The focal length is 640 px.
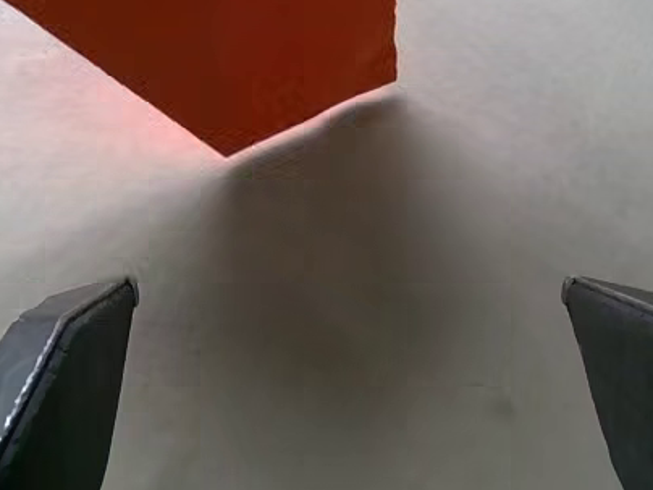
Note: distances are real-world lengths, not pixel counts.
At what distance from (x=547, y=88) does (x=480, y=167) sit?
0.207 feet

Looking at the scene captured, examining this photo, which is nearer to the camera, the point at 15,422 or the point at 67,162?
the point at 15,422

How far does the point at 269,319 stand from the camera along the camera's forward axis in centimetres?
14.8

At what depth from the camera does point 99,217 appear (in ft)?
0.499

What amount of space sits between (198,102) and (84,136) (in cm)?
3.8

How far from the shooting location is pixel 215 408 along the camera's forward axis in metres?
0.129

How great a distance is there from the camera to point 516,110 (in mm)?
232

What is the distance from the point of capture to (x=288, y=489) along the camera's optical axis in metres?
0.122

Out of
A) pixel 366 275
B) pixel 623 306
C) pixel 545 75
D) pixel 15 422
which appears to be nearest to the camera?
pixel 15 422

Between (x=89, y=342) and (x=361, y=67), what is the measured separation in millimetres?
120

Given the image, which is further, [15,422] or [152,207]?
[152,207]

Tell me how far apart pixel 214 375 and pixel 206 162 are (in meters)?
0.064

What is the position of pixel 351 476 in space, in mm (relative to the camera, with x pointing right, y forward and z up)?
(5, 127, -46)

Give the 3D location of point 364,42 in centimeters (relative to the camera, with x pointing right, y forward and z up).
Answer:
(1.0, 16.4, 5.2)

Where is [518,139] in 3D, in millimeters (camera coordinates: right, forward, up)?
(66, 222, 36)

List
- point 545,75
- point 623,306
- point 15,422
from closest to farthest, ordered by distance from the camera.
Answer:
point 15,422 → point 623,306 → point 545,75

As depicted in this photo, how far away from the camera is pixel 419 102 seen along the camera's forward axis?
22.0cm

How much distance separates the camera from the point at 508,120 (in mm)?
227

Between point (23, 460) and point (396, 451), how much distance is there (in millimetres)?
88

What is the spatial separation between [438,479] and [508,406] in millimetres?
27

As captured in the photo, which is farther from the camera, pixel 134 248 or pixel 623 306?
pixel 134 248

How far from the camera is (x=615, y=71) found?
0.269 metres

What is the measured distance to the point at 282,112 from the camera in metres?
0.170
